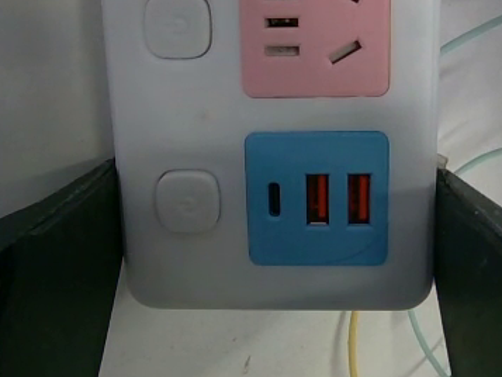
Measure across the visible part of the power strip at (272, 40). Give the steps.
Real size ~ 7.6 cm
Edge pixels: (107, 40), (438, 40)
Apparent size = 438 - 107 = 331 px
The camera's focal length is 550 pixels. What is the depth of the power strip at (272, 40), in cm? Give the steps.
Depth = focal length * real size / apparent size = 550 * 7.6 / 331 = 12.6 cm
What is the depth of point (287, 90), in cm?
12.8
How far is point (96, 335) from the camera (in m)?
0.122
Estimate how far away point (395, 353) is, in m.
0.276
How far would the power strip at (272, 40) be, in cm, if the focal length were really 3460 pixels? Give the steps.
Depth = focal length * real size / apparent size = 3460 * 7.6 / 331 = 79.4 cm
